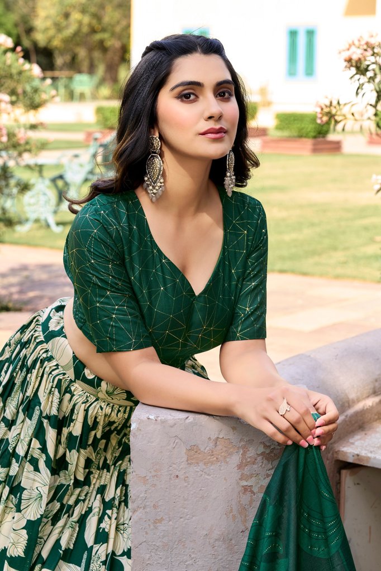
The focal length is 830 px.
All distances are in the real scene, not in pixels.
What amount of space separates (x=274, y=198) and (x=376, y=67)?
8.65 metres

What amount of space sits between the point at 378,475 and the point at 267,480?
2.00 ft

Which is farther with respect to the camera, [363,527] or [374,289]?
[374,289]

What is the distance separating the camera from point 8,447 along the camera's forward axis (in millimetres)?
2289

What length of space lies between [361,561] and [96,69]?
4073 centimetres

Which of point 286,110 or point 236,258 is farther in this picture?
point 286,110

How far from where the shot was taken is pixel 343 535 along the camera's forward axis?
6.17 feet

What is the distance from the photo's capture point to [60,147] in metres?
19.7

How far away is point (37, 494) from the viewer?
2184mm

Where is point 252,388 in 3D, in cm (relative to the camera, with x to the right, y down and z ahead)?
(14, 24, 191)

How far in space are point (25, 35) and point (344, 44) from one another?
4066 cm

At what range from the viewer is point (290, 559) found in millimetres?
1831

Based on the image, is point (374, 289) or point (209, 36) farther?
point (374, 289)

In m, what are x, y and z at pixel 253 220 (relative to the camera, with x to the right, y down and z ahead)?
(0.17, -0.18, 2.30)

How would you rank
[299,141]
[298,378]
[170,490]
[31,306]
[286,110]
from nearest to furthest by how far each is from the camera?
[170,490]
[298,378]
[31,306]
[299,141]
[286,110]

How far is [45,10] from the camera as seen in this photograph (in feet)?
121

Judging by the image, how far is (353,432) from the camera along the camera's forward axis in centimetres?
252

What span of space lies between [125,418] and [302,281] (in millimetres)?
5386

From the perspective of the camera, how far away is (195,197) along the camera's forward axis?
2.21 m

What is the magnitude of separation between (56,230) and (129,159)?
8427 mm

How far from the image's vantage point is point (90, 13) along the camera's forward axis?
36.5m

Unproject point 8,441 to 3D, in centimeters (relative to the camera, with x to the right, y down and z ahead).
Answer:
(-51, 44, 232)

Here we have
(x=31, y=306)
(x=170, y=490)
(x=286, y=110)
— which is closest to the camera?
(x=170, y=490)
